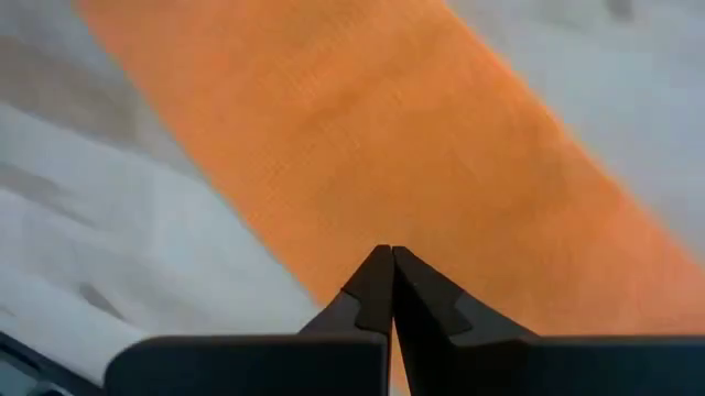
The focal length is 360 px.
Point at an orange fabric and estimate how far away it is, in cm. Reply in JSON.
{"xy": [350, 117], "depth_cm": 11.4}
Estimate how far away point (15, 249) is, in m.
0.189
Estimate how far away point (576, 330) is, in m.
0.112
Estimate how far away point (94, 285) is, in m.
0.177
